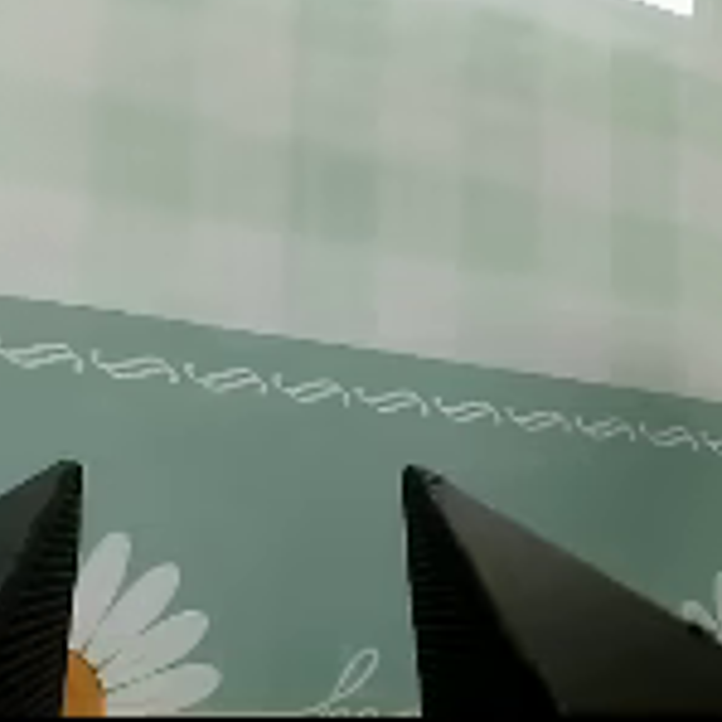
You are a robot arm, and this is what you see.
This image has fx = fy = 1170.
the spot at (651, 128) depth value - 53.3 cm
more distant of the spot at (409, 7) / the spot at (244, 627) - the spot at (409, 7)
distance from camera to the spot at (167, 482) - 39.9 cm
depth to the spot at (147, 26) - 41.8 cm
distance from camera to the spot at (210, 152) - 42.4 cm
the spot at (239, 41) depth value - 43.6 cm
